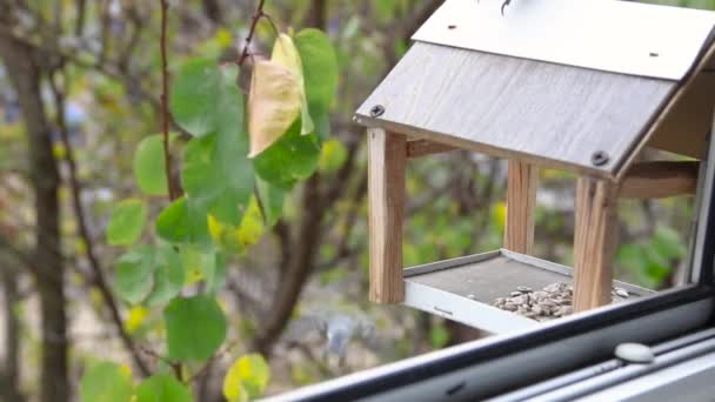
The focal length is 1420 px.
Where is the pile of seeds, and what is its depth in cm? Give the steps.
Position in the image: (547, 301)
Edge pixels: (493, 305), (629, 295)
Size in the image = √((629 − 493)² + (305 − 295)²) = 136 px
Actual size ≈ 10.1 cm
Distance from the camera = focal length × actual size ÷ size in the image = 1420 × 10.1 ÷ 136 = 105.5 cm
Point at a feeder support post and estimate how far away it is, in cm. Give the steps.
Position in the image: (387, 213)
Edge pixels: (385, 131), (387, 302)
Size in the image = √((387 − 385)² + (302 − 131)²) = 171 px
Actual size ≈ 13.0 cm
Distance from the camera = focal length × actual size ÷ size in the image = 1420 × 13.0 ÷ 171 = 108.0 cm
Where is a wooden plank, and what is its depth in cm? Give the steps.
Position in the image: (516, 106)
Edge pixels: (375, 92), (650, 120)
Size in the image = √((650 − 375)² + (120 − 92)²) = 276 px
Actual size ≈ 19.0 cm
Distance from the camera = focal length × actual size ÷ size in the image = 1420 × 19.0 ÷ 276 = 97.8 cm
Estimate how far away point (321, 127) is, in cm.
103.4
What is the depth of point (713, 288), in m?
1.07
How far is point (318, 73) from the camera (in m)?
1.03
